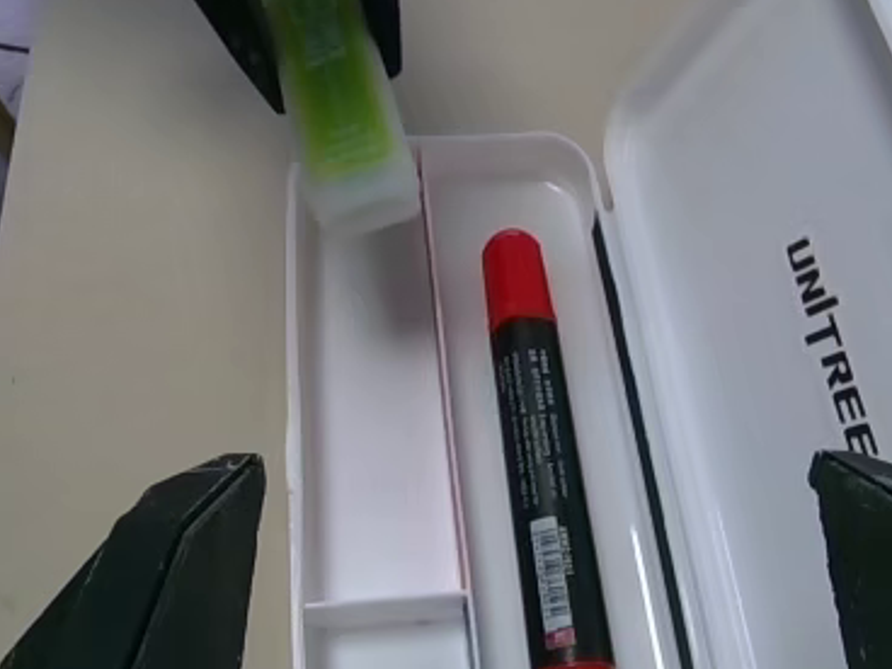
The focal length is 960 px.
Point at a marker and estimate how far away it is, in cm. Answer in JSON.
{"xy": [558, 565], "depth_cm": 21.0}
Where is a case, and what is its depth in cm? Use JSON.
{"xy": [801, 282], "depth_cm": 20.5}
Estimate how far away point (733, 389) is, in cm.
22.2
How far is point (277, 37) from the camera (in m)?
0.225
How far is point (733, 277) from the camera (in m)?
0.225
